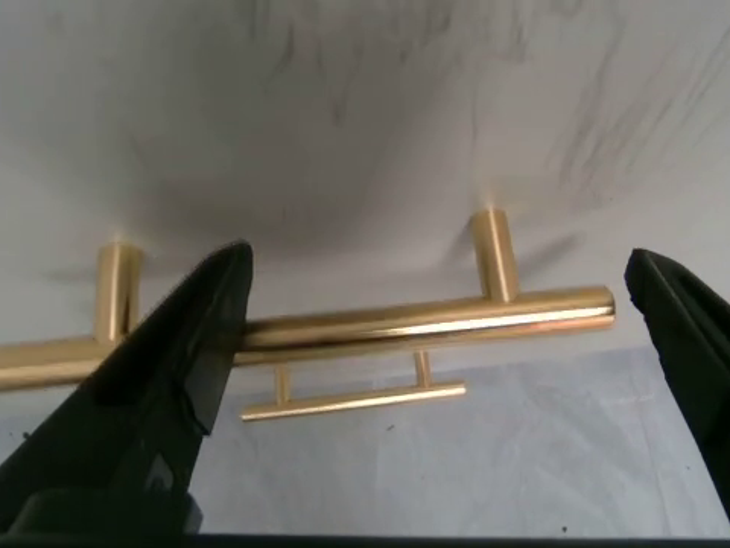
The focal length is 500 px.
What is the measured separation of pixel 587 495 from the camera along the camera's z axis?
511 millimetres

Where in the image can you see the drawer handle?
(425,320)

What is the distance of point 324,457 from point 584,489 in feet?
0.92

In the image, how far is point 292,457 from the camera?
52.2 cm

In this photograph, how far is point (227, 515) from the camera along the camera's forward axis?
50.5 cm

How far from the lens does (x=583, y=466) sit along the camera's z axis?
51.6cm

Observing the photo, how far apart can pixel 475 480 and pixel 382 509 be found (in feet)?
0.33

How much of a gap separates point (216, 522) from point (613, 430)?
0.42 metres

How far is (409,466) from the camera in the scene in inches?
20.38

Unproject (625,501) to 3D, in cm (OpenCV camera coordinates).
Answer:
(28.0, 24.5, 51.0)

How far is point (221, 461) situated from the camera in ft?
1.71

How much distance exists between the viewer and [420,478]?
20.24 inches

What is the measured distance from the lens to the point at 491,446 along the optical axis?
522 mm

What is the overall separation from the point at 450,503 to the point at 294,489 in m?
0.16

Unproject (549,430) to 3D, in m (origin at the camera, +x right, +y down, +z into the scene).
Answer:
(0.202, 0.170, 0.526)
